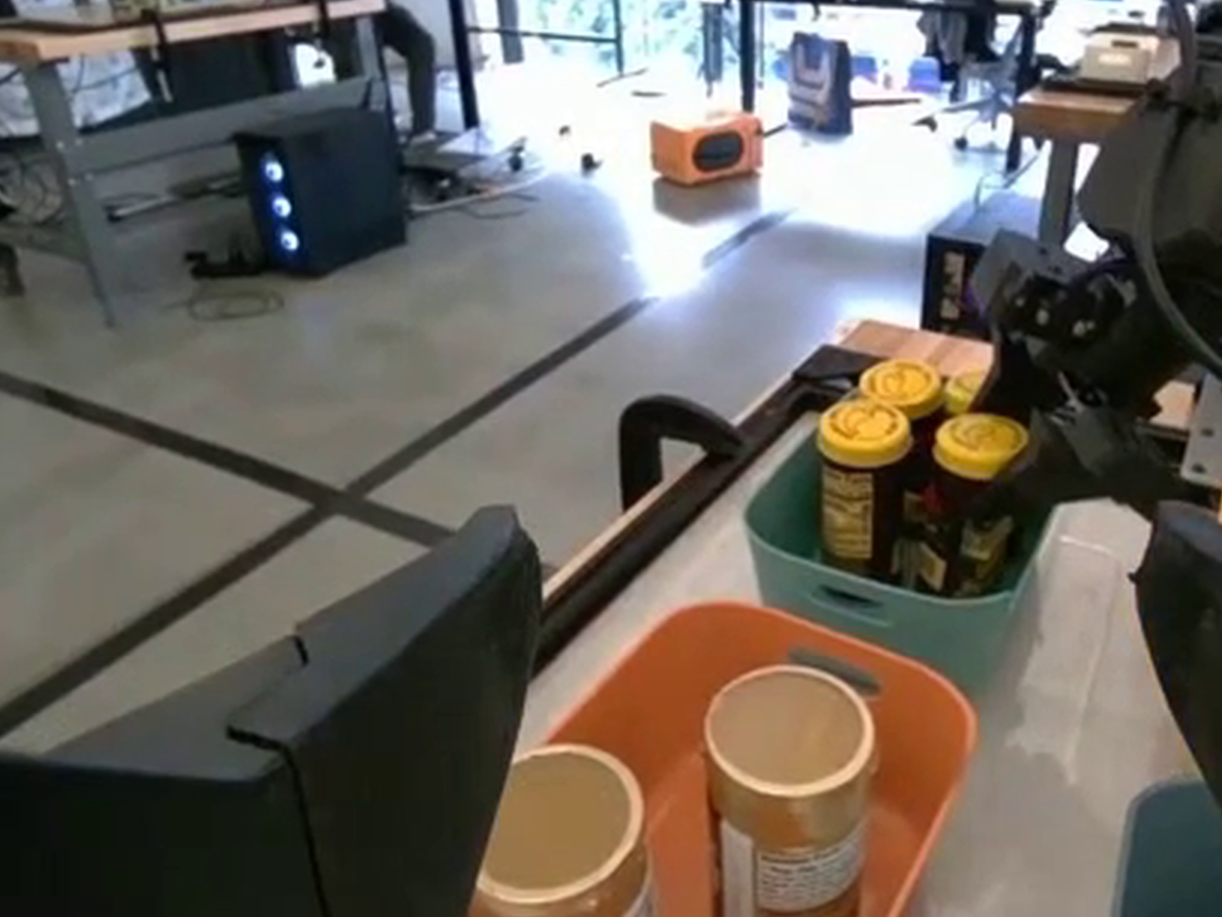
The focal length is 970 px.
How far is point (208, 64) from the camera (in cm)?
334.3
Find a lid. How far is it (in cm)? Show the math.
Pixel: (864, 427)
Endpoints: (819, 433), (909, 433)
Span in the image = 909 - 819 = 90 px
True span ~ 4.8 cm
Distance = focal length * true span / span in the image = 970 * 4.8 / 90 = 51.7 cm
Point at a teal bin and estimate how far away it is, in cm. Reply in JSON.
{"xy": [950, 633], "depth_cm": 45.4}
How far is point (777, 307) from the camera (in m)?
3.098
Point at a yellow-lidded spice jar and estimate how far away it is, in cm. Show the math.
Pixel: (789, 723)
Endpoints: (711, 792), (870, 792)
Span in the image = 870 - 711 = 159 px
True span ~ 5.3 cm
Distance = focal length * true span / span in the image = 970 * 5.3 / 159 = 32.3 cm
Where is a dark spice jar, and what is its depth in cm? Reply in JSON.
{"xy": [962, 549], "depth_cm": 52.5}
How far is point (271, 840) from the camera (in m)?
0.056
